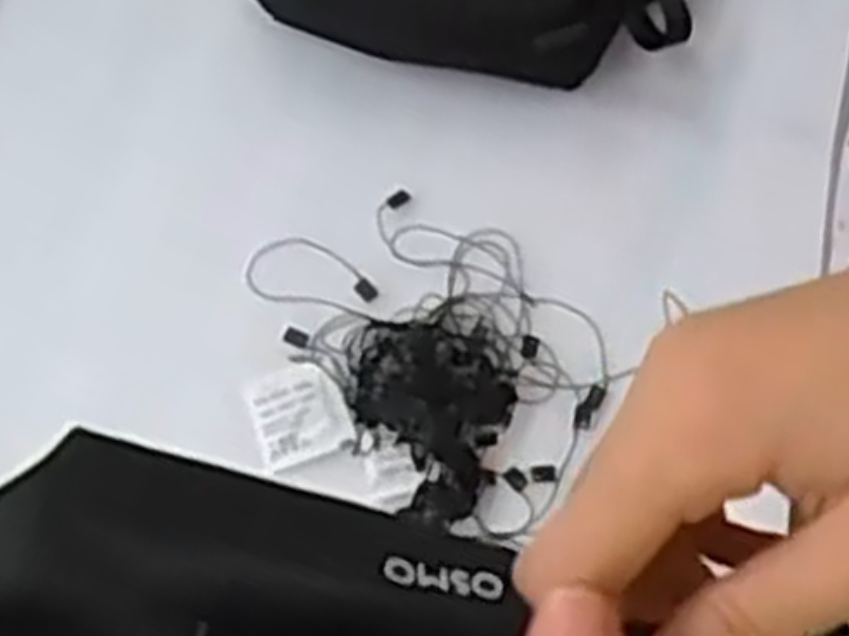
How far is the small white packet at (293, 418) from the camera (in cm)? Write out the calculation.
Edge pixels: (286, 365), (319, 461)
Actual size ≈ 4.3 cm
Apparent size = √((319 - 286)² + (461 - 365)²) = 102 px
Focal length ≈ 1370 px
Distance from the camera = focal length × actual size / apparent size = 1370 × 4.3 / 102 = 57.8 cm
